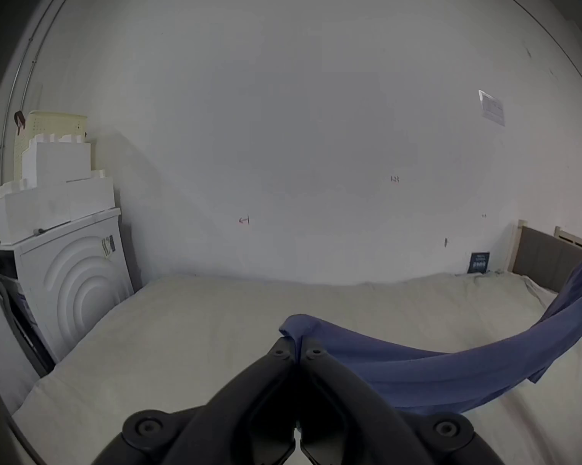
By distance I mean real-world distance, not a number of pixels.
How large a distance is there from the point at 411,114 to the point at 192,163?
976 mm

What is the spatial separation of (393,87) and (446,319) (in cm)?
95.8

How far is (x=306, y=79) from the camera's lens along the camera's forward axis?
0.752m

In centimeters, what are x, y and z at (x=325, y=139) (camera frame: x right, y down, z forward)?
(13.4, -37.7, 81.4)

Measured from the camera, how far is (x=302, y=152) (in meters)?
0.830

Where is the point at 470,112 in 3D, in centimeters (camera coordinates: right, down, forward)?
(90.4, -63.3, 74.3)

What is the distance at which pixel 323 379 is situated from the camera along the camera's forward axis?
69 mm

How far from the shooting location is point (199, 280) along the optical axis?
0.876 m

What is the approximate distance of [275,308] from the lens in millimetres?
708

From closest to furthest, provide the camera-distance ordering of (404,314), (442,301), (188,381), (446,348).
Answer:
(188,381) → (446,348) → (404,314) → (442,301)

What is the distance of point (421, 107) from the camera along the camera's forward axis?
2.497 feet

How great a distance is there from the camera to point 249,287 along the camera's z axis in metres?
0.849

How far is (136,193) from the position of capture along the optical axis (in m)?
0.877

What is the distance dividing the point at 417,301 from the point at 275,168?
76.4 centimetres

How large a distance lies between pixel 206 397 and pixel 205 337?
8.07 inches

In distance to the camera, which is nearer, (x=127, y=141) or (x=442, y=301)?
(x=442, y=301)

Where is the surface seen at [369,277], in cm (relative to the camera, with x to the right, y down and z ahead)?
(36.3, 20.8, 95.2)

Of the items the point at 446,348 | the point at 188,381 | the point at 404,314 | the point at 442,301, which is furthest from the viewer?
the point at 442,301

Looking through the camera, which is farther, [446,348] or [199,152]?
[199,152]

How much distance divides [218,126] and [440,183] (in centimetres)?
101.6

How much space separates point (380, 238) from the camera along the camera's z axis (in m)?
0.909

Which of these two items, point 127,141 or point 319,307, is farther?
point 127,141

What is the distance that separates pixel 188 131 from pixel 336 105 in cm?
62.6
